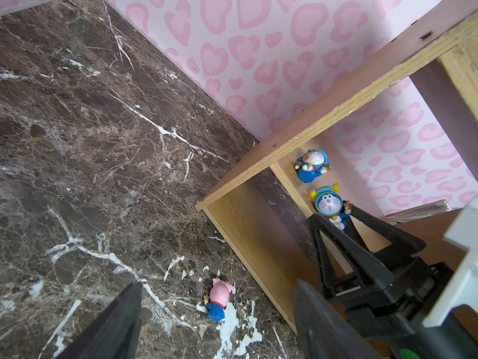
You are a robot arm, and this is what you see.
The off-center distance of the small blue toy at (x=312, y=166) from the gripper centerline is five inches to the right.
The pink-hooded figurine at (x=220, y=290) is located nine inches from the end effector's fingertips.
